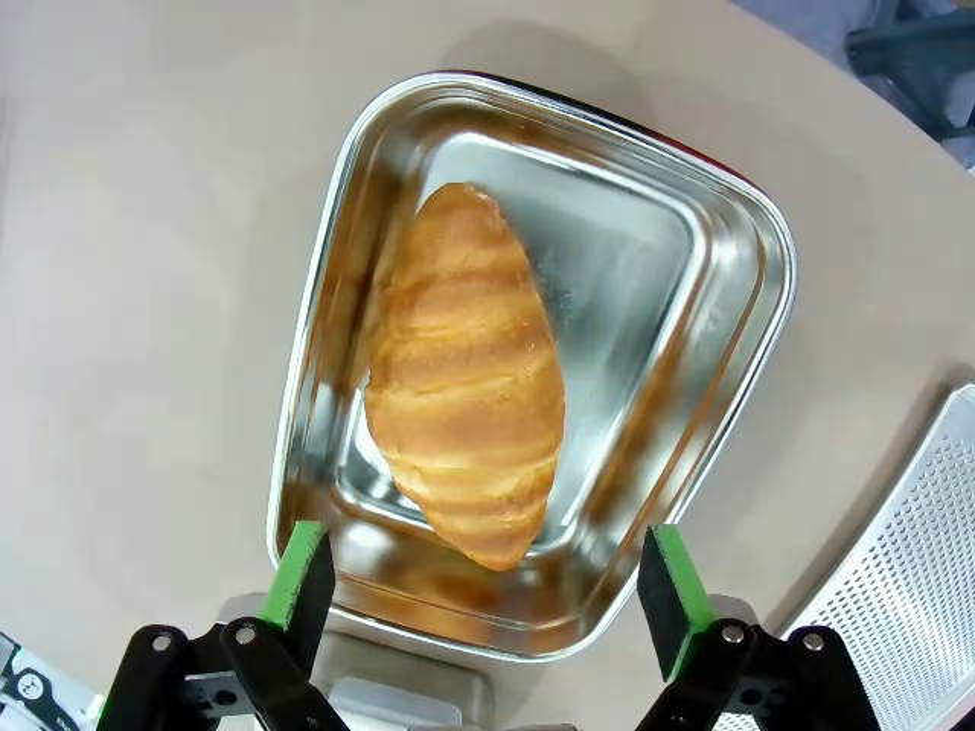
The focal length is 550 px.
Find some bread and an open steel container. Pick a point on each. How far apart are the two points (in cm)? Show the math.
Bread: pixel (465, 439), depth: about 16.8 cm
Open steel container: pixel (716, 291), depth: about 17.3 cm
Gap across the image: about 9.6 cm
Depth gap = 17.3 - 16.8 = 0.5 cm
Distance = sqrt(gap across the image^2 + depth gap^2) = sqrt(9.6^2 + 0.5^2) = 9.6 cm
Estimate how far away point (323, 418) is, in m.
0.196
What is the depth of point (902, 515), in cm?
22.8
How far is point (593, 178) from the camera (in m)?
0.175
